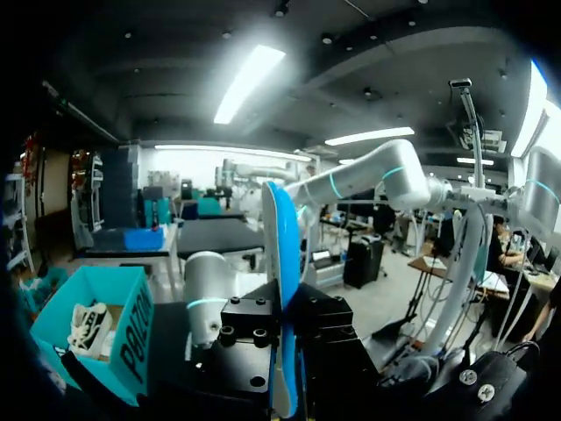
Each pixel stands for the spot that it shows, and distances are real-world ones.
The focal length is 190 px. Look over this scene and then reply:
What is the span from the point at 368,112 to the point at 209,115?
364.5 cm

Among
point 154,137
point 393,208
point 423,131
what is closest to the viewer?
point 393,208

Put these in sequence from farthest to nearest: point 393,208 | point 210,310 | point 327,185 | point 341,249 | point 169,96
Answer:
1. point 169,96
2. point 341,249
3. point 327,185
4. point 393,208
5. point 210,310

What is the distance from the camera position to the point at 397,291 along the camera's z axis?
6.290ft

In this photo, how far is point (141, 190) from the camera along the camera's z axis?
1.402 m

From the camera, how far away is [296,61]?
6.227 feet

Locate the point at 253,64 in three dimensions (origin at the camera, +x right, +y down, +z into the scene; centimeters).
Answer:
(-32.0, -152.6, 139.5)

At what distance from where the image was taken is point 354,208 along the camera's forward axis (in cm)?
223.0

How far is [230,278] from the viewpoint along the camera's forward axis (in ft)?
1.143

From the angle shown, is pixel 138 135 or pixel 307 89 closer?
pixel 307 89

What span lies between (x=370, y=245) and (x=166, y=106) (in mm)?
4715

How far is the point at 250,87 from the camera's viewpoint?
1.835 meters

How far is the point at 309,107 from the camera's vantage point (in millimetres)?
3345

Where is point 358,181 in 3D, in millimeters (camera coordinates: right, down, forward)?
(200, -92, 479)

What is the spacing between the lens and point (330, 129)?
440.0cm

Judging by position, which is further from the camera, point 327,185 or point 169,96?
point 169,96

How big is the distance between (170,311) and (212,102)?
12.867 feet

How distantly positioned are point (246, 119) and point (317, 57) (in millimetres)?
2621

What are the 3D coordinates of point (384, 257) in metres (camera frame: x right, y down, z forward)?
(1.926, 0.819, 3.181)

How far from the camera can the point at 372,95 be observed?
8.462ft

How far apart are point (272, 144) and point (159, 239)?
4490 mm

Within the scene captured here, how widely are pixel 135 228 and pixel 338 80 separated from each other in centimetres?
336.8

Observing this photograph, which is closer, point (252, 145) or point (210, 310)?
point (210, 310)
